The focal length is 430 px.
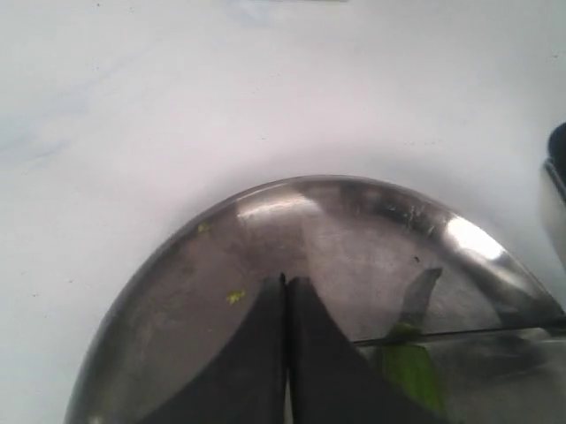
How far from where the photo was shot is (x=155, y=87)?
0.284 meters

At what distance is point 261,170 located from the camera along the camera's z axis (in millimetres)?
271

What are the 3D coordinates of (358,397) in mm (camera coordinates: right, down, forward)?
(11, 30, 65)

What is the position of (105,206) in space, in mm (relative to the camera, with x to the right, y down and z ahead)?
(-96, 8, 239)

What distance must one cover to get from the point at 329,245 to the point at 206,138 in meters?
0.102

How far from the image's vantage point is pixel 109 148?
10.08 inches

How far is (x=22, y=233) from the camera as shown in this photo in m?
0.223

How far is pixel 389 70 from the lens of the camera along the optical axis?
34.3 cm

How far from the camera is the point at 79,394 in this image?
19.2cm

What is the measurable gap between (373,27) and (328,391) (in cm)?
34.9

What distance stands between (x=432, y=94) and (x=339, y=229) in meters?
0.152

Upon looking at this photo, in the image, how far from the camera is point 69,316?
209mm

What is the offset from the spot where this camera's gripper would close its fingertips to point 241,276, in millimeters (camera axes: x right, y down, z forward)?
(-23, 13, 112)

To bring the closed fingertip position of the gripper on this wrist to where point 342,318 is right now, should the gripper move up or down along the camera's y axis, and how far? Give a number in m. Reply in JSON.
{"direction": "down", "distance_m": 0.036}

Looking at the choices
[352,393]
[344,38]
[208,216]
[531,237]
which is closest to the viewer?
[352,393]

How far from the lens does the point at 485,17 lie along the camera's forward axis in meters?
0.408

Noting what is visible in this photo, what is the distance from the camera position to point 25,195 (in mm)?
233

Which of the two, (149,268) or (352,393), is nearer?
(352,393)

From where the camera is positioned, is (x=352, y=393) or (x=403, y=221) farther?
(x=403, y=221)

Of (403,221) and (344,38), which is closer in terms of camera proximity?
(403,221)

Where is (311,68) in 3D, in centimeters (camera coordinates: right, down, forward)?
(2.2, -9.2, 32.5)

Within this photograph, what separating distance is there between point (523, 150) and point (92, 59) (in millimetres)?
313

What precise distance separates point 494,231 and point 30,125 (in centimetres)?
29.3

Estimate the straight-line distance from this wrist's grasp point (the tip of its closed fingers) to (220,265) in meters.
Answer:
0.120

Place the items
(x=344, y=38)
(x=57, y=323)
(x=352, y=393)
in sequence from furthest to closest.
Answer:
(x=344, y=38) > (x=57, y=323) > (x=352, y=393)

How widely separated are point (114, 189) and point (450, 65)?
28.1cm

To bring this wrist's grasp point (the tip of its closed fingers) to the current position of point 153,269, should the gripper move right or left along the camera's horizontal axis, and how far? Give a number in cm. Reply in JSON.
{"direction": "left", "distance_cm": 6.8}
